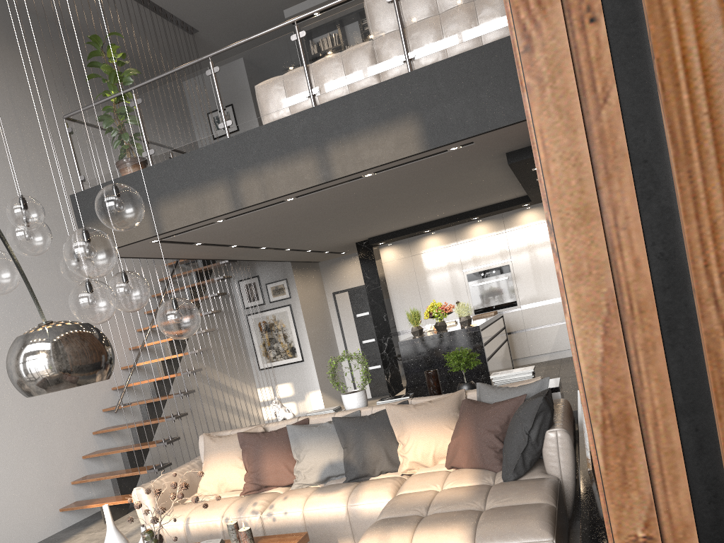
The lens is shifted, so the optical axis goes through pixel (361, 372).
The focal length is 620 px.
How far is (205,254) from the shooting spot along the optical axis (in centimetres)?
748

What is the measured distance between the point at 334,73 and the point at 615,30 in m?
4.94

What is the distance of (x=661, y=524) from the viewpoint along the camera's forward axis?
0.60 meters

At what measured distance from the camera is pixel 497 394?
4237 mm

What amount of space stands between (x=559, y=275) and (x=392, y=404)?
378 cm

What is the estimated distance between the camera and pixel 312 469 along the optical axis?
455 cm

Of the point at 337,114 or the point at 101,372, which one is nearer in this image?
the point at 101,372

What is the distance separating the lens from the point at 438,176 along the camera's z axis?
19.3 feet

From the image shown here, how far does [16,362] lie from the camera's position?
1.88 m

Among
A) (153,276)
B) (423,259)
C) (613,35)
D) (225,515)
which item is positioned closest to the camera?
(613,35)

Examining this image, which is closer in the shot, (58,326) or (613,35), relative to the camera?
(613,35)

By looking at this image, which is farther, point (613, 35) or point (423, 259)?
point (423, 259)

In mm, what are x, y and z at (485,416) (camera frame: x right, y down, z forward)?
(801, 284, 4016)

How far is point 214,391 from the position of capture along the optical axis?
9.64 meters

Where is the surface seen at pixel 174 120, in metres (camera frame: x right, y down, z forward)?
(-1.67, -2.25, 5.52)

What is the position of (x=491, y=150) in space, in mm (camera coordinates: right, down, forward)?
(1114, -1899, 5312)

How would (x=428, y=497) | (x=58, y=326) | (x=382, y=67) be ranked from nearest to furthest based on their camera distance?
(x=58, y=326) < (x=428, y=497) < (x=382, y=67)

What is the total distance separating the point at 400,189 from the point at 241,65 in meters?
1.83

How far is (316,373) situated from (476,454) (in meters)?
6.67

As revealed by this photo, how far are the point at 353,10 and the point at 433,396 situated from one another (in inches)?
122

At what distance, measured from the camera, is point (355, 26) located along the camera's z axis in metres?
4.88

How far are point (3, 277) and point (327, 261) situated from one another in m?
8.48

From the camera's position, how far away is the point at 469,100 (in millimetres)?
4621
